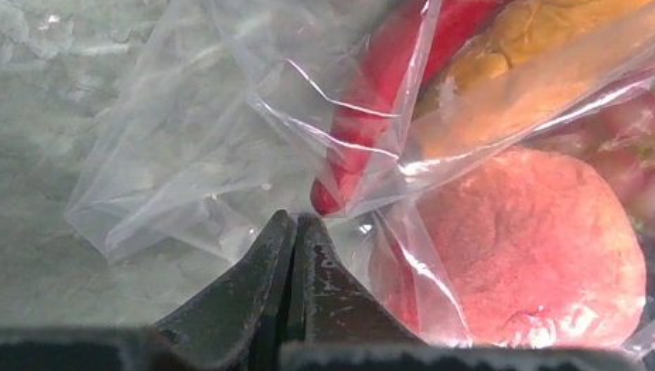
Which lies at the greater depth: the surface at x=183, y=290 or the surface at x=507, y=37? surface at x=183, y=290
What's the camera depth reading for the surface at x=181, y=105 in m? 0.148
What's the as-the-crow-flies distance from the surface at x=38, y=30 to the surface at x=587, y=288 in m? 0.152
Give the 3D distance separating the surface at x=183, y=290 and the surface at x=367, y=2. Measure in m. 0.096
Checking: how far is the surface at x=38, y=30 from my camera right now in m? 0.124
